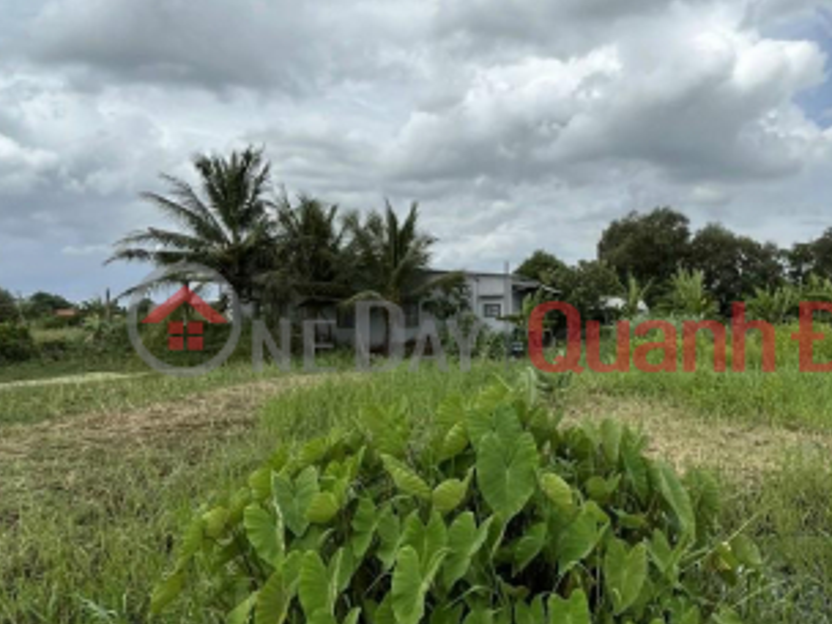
What is the distance between the camera and the taro plant at pixel (458,587), in feet? Reply in plain English. Answer: Depth: 7.6 ft.
